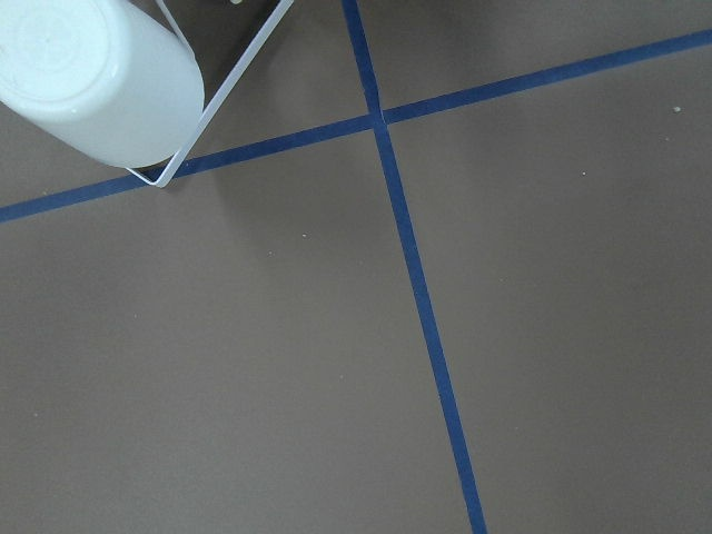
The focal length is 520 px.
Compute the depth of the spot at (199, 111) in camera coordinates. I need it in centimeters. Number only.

26.5

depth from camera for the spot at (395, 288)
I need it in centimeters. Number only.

35.3

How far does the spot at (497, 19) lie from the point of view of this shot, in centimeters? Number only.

34.7

